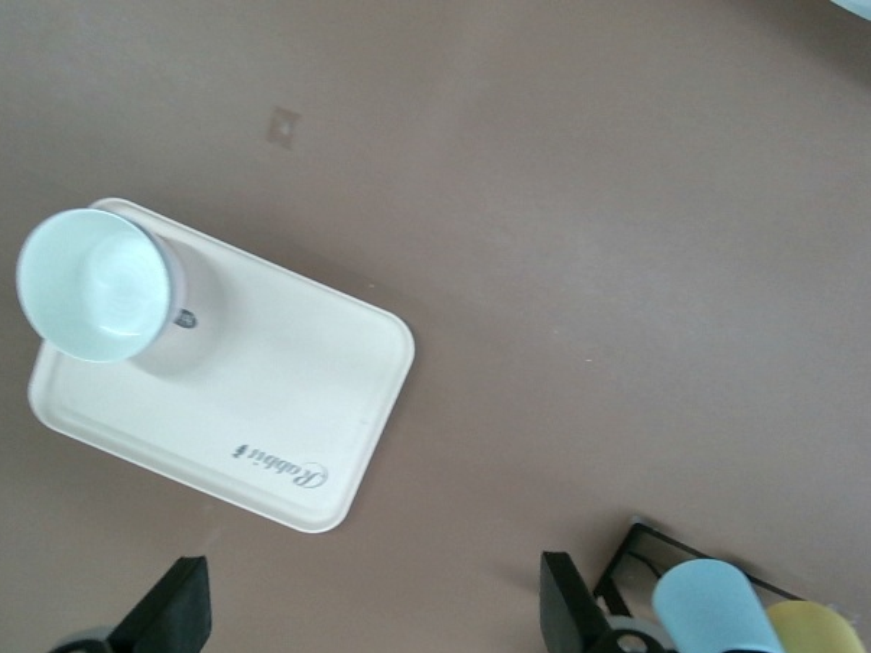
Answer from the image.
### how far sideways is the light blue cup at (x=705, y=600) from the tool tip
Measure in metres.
right by 0.226 m

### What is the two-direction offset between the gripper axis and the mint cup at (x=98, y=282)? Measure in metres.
left by 0.256 m and up by 0.095 m

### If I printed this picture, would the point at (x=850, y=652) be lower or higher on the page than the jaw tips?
lower

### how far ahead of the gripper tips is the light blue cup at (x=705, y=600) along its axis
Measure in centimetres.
23.6 cm

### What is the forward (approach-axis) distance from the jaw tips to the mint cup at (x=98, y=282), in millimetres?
314 mm

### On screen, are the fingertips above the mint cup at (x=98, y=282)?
no

